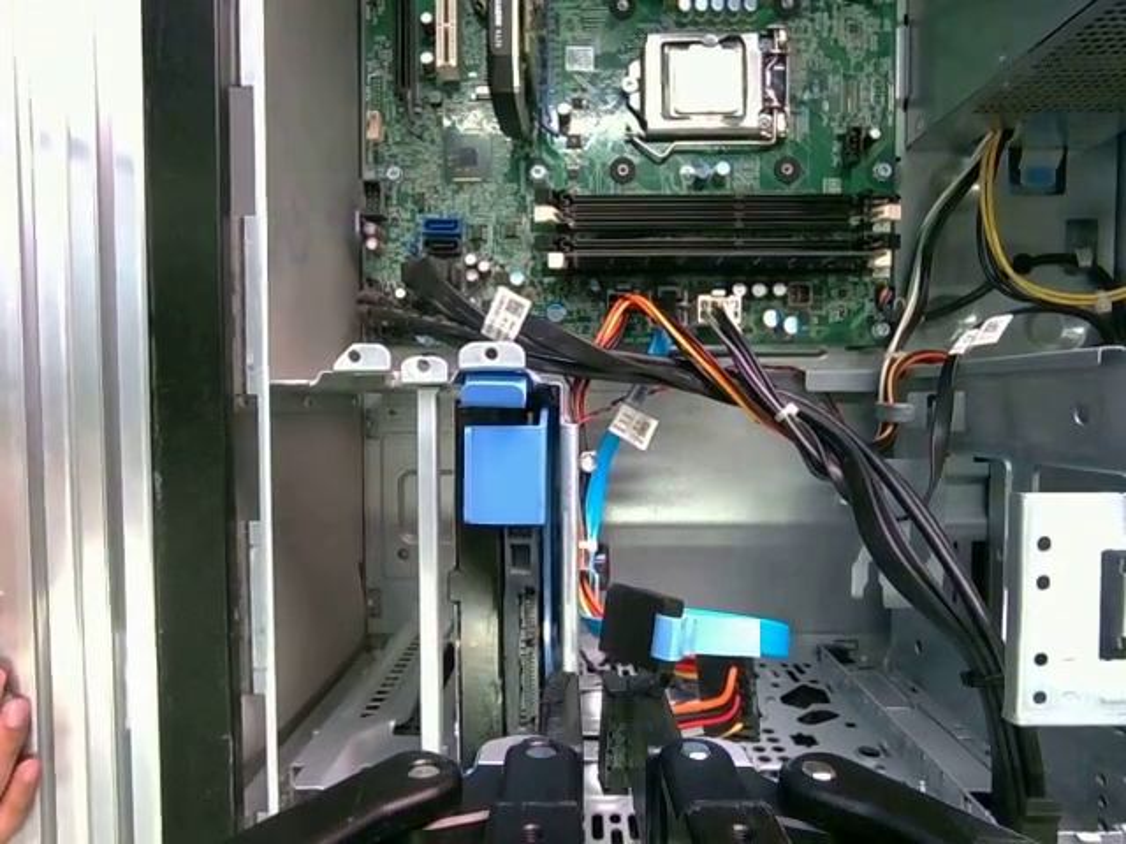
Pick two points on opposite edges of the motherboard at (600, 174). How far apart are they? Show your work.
Real span ≈ 24.3 cm
Edges: (363, 174), (896, 174)
Span in pixels = 896 - 363 = 533 px
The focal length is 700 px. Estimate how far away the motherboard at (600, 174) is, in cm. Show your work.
Depth = focal length * real span / span in pixels = 700 * 24.3 / 533 = 31.9 cm
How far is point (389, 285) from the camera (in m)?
0.320
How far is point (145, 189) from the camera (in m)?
0.164
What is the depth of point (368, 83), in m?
0.318
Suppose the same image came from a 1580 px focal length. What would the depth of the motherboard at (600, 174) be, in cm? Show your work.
Depth = focal length * real span / span in pixels = 1580 * 24.3 / 533 = 72.0 cm
